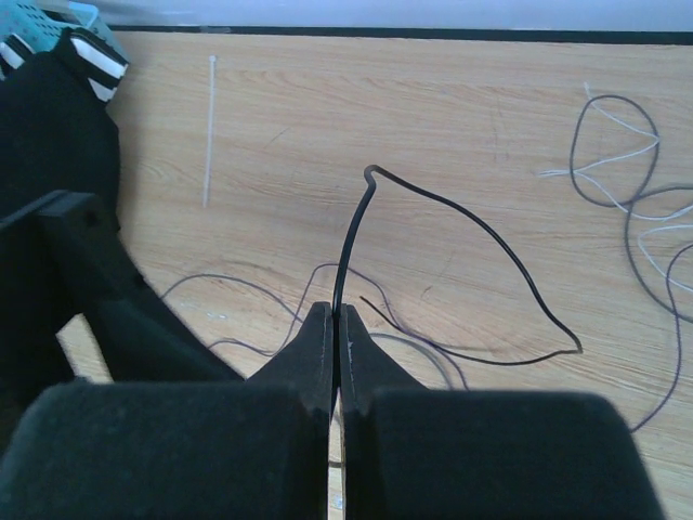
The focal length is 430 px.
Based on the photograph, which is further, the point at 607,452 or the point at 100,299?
the point at 100,299

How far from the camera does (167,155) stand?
22.31 inches

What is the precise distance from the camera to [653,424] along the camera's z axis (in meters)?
0.343

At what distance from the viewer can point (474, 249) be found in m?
0.428

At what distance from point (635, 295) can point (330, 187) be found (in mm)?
322

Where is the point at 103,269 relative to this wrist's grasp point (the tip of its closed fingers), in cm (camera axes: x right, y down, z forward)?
(-9.3, -1.5, 2.0)

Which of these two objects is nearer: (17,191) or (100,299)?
(100,299)

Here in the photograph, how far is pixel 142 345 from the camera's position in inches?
7.01

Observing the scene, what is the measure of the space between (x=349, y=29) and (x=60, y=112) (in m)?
0.393

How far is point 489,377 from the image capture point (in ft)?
1.258

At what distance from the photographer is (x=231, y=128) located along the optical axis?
1.829 ft

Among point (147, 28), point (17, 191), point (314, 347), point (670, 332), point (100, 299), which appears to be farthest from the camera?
point (147, 28)

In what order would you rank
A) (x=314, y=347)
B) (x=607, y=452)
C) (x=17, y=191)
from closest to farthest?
(x=607, y=452) < (x=314, y=347) < (x=17, y=191)

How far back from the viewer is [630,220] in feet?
1.322

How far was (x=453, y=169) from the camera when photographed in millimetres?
465

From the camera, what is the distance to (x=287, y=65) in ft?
1.881

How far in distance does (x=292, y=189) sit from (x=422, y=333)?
227 mm

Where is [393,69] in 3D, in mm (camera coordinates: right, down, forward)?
(56, -242, 531)

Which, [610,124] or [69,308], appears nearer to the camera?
[69,308]

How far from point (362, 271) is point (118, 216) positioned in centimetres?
33.6

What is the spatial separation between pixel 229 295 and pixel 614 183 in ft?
1.369

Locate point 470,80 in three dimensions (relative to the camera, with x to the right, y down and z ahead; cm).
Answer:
(14.4, -21.5, 50.0)

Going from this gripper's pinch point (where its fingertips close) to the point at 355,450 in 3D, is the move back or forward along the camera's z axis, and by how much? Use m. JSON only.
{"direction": "back", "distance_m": 0.100}

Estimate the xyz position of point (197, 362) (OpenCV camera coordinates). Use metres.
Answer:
(-0.065, 0.043, 0.183)

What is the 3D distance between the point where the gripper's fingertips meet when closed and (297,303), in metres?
0.307

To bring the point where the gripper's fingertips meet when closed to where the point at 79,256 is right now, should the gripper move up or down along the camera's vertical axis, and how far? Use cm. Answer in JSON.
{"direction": "up", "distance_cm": 2.0}

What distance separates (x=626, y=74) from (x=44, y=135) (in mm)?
675
